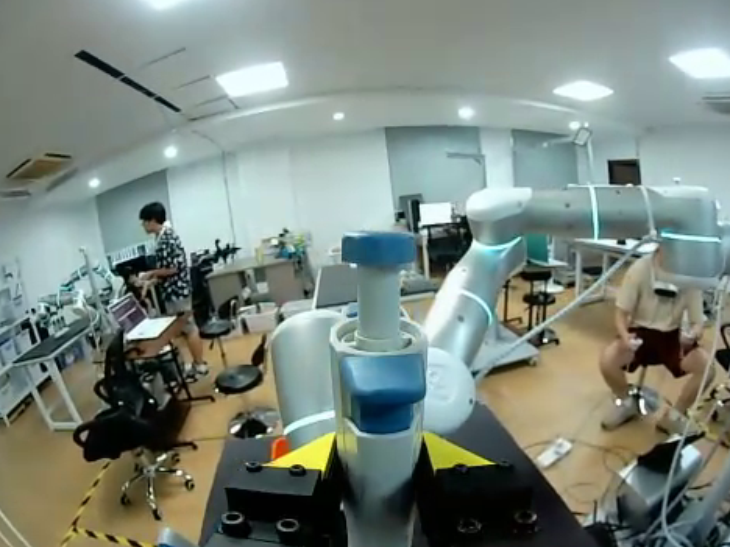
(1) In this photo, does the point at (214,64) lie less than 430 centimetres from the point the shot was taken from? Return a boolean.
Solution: true
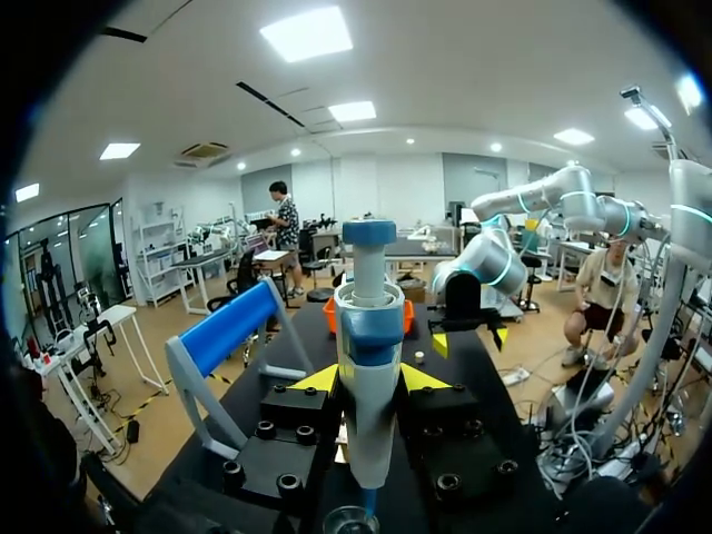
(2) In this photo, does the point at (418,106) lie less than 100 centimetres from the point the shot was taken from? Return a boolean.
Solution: false
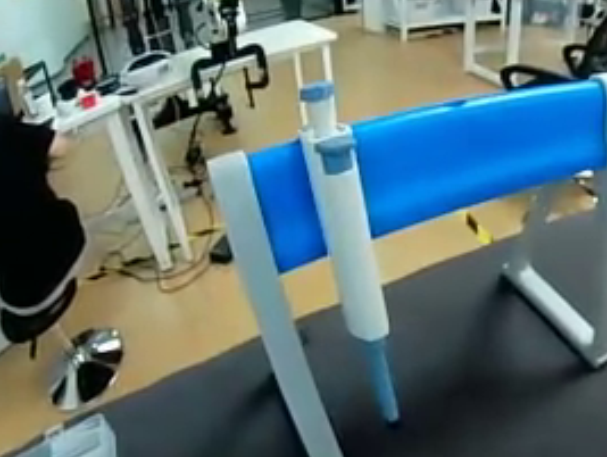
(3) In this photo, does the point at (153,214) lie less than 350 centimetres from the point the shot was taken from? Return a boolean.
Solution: true
